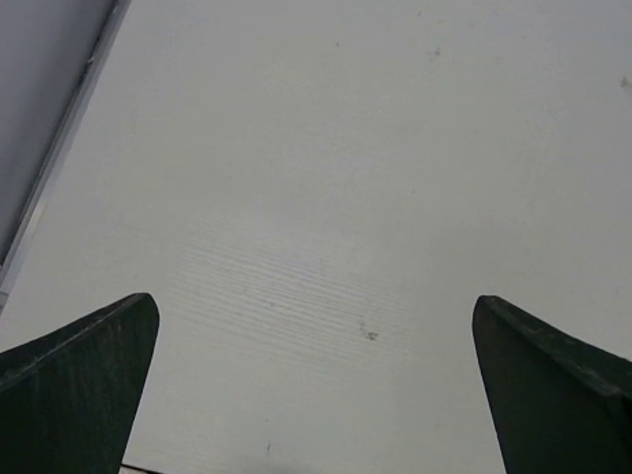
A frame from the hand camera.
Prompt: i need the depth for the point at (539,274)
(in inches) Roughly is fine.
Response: 18

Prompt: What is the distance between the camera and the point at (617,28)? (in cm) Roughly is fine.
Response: 51

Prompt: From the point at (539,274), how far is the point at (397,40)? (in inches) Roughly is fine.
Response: 10

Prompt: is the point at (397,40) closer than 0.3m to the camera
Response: Nope.

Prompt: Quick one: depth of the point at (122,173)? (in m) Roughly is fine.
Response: 0.45

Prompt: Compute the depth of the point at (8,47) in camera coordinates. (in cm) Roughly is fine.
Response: 41

